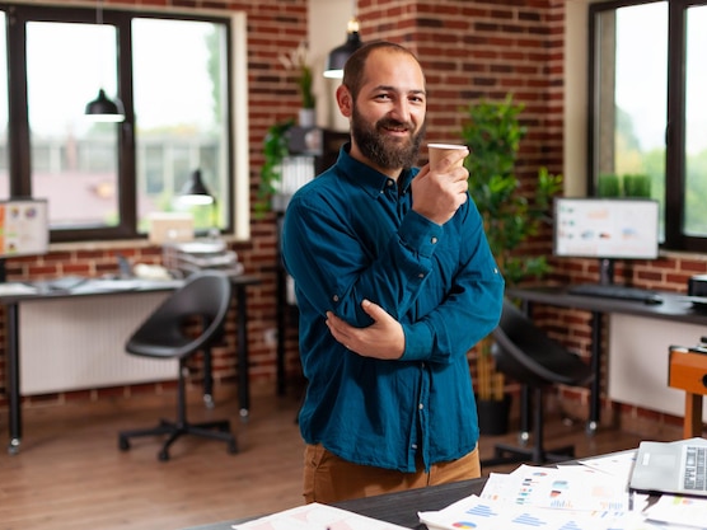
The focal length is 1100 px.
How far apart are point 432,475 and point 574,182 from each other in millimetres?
4271

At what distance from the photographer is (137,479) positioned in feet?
16.9

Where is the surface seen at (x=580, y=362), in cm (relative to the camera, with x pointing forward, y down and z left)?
(516, 46, -106)

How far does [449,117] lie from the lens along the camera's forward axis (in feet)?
19.4

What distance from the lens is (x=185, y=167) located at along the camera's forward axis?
22.9 ft

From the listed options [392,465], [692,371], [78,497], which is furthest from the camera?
[78,497]

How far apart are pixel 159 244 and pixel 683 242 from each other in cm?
301

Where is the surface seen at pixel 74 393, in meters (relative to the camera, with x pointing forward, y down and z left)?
(6.47, 0.76, 1.64)

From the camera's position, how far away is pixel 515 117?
6211 millimetres

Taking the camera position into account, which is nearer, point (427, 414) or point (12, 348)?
point (427, 414)

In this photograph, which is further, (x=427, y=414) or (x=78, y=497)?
(x=78, y=497)

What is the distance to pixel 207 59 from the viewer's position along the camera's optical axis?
6.99 metres

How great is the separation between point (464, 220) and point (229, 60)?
485cm

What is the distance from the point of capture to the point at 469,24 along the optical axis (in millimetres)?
5948

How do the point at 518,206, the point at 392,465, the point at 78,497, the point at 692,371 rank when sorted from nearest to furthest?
the point at 392,465, the point at 692,371, the point at 78,497, the point at 518,206

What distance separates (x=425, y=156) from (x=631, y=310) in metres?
1.44

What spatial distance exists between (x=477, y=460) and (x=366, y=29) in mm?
4026

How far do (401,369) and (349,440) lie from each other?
18cm

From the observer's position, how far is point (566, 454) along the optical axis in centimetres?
526

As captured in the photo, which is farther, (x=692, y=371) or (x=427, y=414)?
(x=692, y=371)

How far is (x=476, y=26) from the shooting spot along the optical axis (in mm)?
5980

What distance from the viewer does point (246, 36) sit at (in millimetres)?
6864

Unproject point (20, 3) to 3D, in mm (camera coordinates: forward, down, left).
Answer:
(6265, -1492, 1894)
